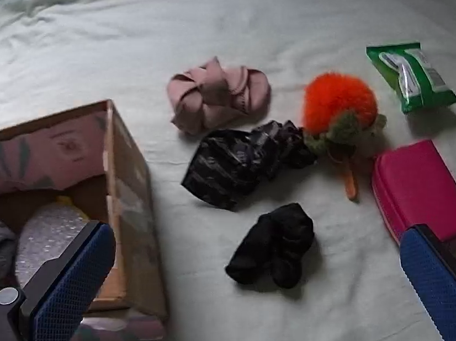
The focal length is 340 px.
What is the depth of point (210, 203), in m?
0.299
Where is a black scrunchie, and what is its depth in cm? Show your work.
Location: (279, 239)
Endpoints: (249, 230), (301, 265)
Size in the image = sqrt((301 - 249)^2 + (265 - 230)^2) = 63 px
Actual size: about 4.8 cm
Depth = focal length * actual size / size in the image = 340 * 4.8 / 63 = 25.9 cm
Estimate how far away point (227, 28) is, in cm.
44.4
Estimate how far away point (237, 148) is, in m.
0.296
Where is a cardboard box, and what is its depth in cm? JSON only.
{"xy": [82, 152], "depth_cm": 28.6}
